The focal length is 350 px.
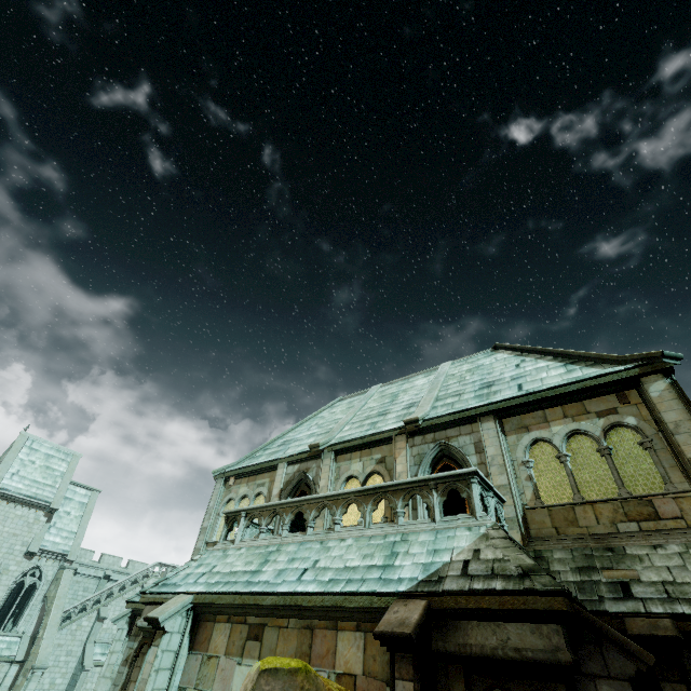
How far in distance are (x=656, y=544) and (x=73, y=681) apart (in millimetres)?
42168

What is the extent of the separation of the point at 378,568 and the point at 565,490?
17.3 meters

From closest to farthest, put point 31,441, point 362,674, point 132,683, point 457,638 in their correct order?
point 457,638 → point 362,674 → point 132,683 → point 31,441

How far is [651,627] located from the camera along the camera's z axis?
5.81 metres

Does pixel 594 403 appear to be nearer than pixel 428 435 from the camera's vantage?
Yes

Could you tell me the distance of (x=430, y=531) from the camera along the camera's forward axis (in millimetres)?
7801

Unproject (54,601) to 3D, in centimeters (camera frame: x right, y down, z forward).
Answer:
(-2265, 1996, 2689)

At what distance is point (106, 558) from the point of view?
38094mm

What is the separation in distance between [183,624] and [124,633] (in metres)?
7.41

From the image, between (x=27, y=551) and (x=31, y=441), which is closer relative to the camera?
(x=27, y=551)

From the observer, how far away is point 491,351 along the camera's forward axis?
57.2 ft

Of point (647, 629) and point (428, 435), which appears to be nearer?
point (647, 629)

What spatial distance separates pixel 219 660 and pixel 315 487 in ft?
20.0

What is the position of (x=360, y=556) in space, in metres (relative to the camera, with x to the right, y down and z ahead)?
(0.34, 4.92, 8.05)

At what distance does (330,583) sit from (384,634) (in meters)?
2.17

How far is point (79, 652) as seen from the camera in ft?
96.8

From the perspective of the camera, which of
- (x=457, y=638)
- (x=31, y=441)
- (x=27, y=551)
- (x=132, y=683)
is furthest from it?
(x=31, y=441)

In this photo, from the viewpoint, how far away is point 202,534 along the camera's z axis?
52.3 ft

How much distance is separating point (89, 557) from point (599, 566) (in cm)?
4767

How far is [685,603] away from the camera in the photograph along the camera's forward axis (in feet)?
19.7

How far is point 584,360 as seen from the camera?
11555 mm

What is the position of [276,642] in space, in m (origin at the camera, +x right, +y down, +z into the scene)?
(-1.52, 6.57, 7.64)

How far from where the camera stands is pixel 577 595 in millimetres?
6895
